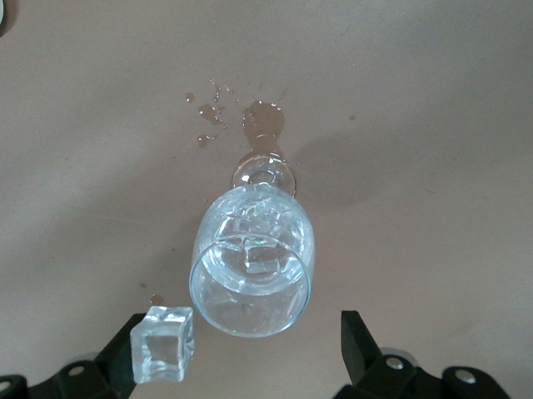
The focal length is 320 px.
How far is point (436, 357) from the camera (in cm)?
41.9
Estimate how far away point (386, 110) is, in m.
0.323
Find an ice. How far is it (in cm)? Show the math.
Pixel: (161, 340)
Edges: (160, 307), (164, 380)
Size in the image = √((164 − 160)² + (380 − 307)²) = 73 px
True size ≈ 3.1 cm
Distance = focal length × true size ÷ size in the image = 320 × 3.1 ÷ 73 = 13.6 cm
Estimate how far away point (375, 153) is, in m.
0.337
